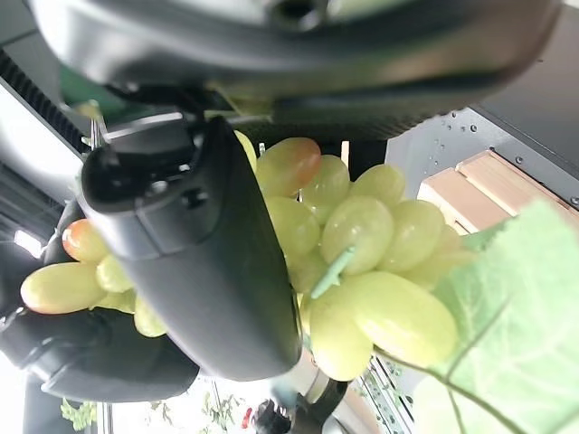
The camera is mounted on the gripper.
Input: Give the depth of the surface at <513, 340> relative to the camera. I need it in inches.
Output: That's 4.0 in.
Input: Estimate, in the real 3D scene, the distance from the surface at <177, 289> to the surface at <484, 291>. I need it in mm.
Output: Roughly 109 mm.
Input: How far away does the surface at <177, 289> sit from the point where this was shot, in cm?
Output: It's roughly 6.4 cm from the lens.
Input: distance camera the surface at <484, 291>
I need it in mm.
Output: The surface at <484, 291> sits about 104 mm away.
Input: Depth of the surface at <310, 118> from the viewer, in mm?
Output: The depth is 62 mm.
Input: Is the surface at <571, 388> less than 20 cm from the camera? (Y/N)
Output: Y
